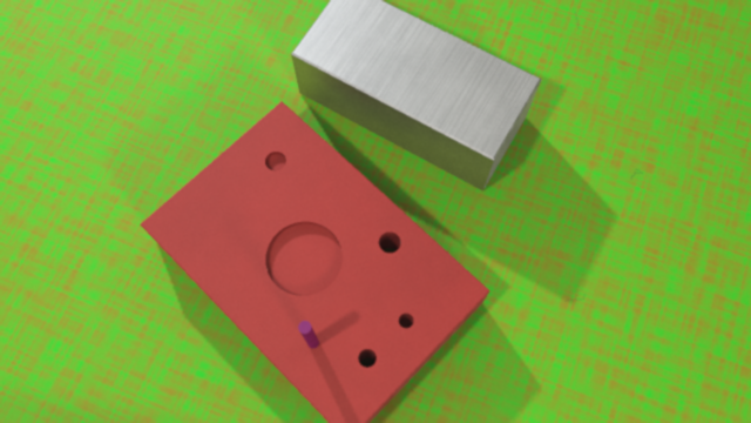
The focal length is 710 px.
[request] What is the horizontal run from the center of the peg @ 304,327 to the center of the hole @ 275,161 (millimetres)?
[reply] 81
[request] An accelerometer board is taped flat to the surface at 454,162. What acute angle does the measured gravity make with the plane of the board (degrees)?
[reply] 0
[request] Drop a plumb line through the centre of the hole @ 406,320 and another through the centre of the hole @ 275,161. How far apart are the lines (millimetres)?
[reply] 90
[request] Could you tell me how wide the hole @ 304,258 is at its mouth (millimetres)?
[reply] 32
